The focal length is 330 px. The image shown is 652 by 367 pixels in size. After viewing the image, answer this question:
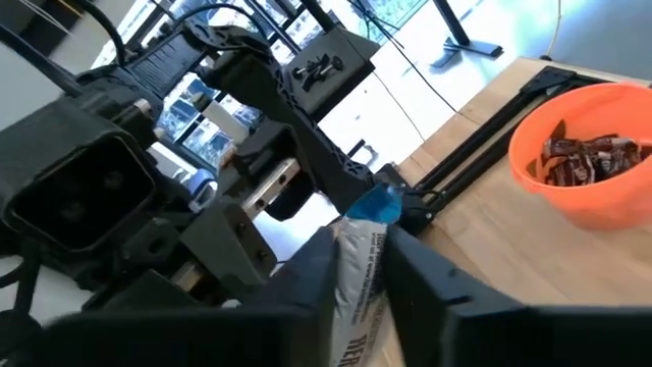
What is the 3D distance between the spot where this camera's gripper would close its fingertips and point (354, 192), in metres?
0.411

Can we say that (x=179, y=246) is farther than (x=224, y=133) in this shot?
No

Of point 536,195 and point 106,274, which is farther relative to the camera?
point 536,195

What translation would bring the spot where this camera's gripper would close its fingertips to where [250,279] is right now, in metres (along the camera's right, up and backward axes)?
(-0.045, -0.021, -0.029)

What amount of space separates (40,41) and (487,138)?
3.906 metres

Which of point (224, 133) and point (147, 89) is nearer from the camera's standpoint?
point (147, 89)

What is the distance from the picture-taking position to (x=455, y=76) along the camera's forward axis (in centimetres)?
235.4

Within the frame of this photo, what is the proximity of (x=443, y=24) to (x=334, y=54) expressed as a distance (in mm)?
2355

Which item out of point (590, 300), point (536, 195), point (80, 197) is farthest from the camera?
point (536, 195)

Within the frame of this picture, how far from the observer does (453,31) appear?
2.464 meters

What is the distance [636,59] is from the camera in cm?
147.5

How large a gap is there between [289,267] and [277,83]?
0.408m

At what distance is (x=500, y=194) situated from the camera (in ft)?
1.708

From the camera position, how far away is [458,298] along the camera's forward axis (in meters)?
0.061

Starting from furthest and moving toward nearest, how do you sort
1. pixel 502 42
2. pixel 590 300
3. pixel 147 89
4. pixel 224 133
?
pixel 502 42, pixel 224 133, pixel 590 300, pixel 147 89

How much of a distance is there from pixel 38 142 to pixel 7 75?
11.556ft

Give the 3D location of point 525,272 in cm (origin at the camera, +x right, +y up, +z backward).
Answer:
(25.1, -11.5, -42.7)

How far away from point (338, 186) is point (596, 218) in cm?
32.7

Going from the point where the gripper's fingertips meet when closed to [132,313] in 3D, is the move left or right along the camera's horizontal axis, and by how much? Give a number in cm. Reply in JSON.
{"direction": "left", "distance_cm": 3.2}

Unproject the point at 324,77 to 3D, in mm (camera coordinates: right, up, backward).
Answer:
(-24, 310, -963)

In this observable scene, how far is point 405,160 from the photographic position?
73.8cm

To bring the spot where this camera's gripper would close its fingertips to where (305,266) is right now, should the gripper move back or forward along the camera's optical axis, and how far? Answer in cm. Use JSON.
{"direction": "back", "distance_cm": 3.4}

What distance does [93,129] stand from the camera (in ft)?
0.416

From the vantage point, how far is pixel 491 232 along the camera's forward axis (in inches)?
19.38

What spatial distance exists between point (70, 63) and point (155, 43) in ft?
12.088

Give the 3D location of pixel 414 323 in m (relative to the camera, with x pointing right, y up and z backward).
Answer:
(0.019, -0.032, -0.076)

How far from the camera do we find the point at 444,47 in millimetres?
2687
